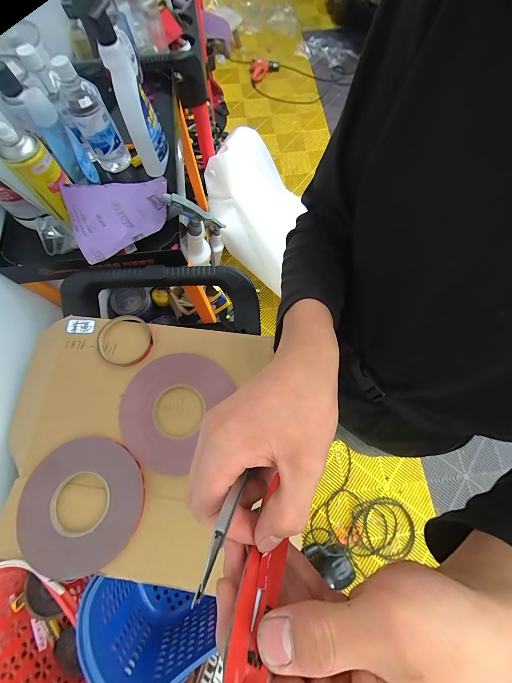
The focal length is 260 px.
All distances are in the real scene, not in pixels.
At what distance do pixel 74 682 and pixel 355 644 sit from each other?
56.5 cm

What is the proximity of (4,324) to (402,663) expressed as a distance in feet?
2.54

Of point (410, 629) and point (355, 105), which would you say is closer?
point (410, 629)

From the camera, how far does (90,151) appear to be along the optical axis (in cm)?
56.2

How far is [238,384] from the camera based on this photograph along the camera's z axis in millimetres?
439

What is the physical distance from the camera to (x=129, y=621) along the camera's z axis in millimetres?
395

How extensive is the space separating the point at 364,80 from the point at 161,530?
21.45 inches

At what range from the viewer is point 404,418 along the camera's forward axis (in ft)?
1.07

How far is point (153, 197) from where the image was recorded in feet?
1.81

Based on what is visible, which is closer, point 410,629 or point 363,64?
point 410,629

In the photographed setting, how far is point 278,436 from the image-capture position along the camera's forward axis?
0.15 metres

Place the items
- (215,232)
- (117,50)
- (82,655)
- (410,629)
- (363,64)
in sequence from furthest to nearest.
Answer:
(215,232)
(117,50)
(82,655)
(363,64)
(410,629)

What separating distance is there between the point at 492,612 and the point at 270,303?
1457 millimetres

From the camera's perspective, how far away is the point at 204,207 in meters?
1.16

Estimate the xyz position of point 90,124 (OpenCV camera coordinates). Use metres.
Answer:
(-0.294, -0.387, 0.472)

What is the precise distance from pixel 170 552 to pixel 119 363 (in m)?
0.28

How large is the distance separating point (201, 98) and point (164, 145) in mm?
404

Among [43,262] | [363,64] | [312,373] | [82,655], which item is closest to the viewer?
[312,373]

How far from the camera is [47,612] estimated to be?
0.42 meters

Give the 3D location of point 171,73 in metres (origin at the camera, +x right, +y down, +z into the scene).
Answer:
(-0.186, -0.586, 0.579)

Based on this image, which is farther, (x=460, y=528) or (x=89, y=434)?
(x=89, y=434)

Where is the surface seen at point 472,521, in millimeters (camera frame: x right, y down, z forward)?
(177, 147, 216)

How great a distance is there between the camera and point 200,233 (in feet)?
1.87
